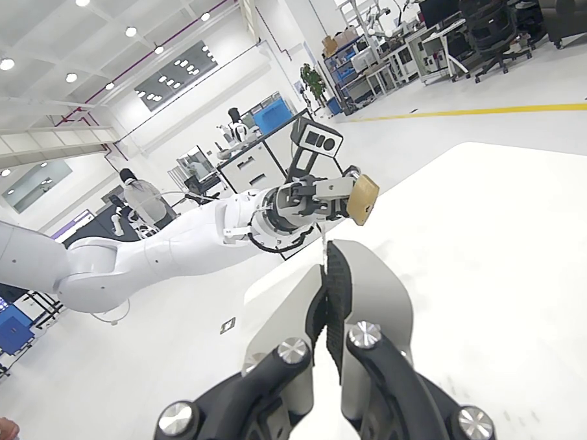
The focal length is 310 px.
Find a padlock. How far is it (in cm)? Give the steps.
Pixel: (362, 194)
Endpoints: (353, 220), (370, 179)
Size in pixels = √((370 − 353)² + (220 − 179)²) = 44 px
Physical size ≈ 4.9 cm
Distance from the camera = focal length × physical size ÷ size in pixels = 310 × 4.9 ÷ 44 = 34.5 cm
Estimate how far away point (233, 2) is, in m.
5.721
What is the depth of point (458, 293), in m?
0.348
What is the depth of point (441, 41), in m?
4.083
